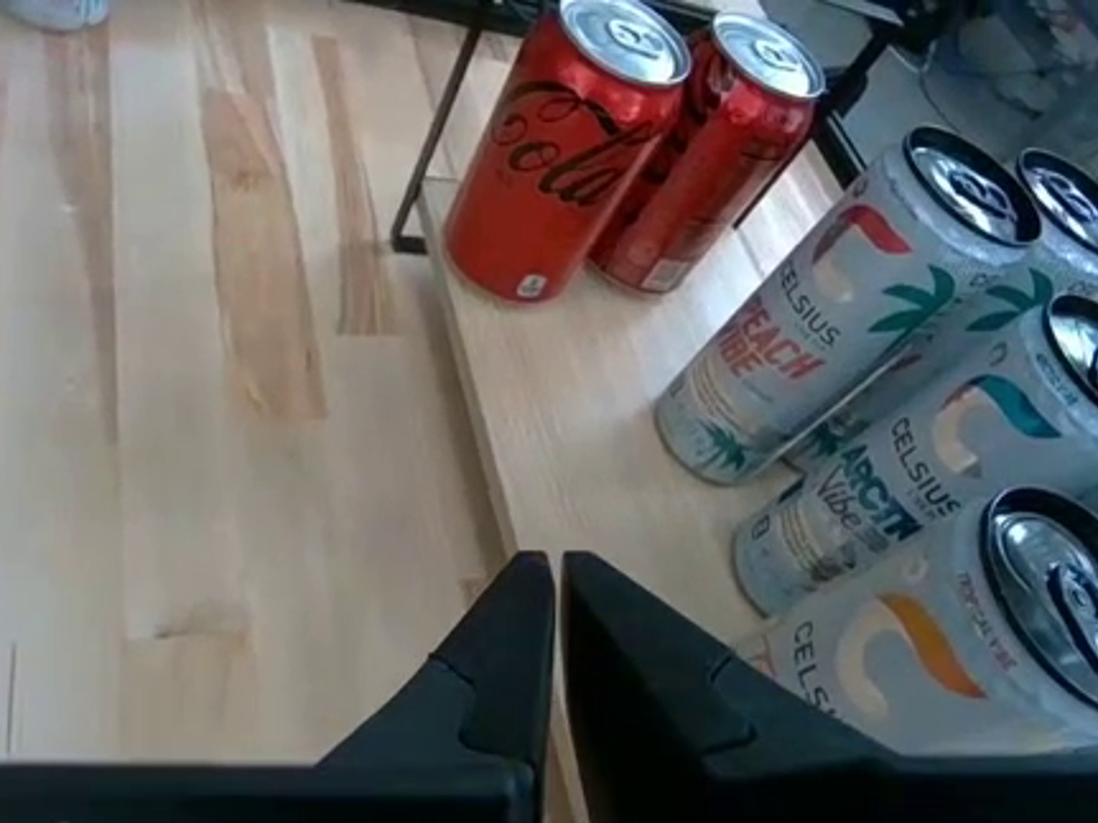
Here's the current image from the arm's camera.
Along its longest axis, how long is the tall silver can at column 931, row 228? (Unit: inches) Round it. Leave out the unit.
6
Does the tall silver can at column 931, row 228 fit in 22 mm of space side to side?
Nope
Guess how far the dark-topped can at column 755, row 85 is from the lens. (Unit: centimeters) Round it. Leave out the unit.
33
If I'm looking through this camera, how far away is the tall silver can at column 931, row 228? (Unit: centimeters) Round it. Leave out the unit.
26
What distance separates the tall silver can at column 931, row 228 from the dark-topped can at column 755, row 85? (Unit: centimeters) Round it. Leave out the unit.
11
